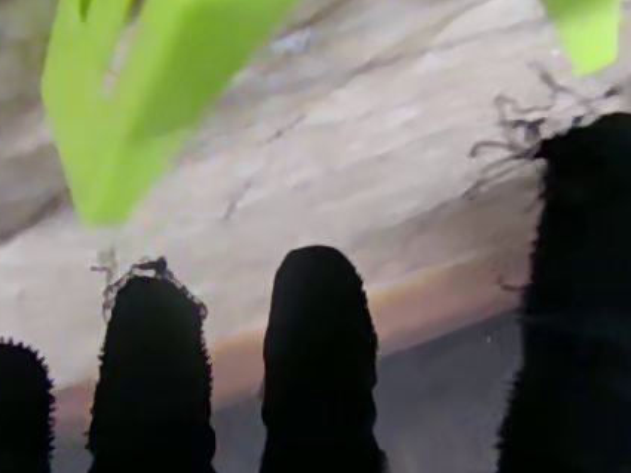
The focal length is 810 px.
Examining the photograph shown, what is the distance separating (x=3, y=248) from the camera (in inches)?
8.40

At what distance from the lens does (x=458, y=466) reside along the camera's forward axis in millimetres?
426

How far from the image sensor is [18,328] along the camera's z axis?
0.952 feet

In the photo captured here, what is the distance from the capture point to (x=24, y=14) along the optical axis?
4.97 inches

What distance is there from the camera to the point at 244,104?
188 millimetres

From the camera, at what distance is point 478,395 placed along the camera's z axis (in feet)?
1.471
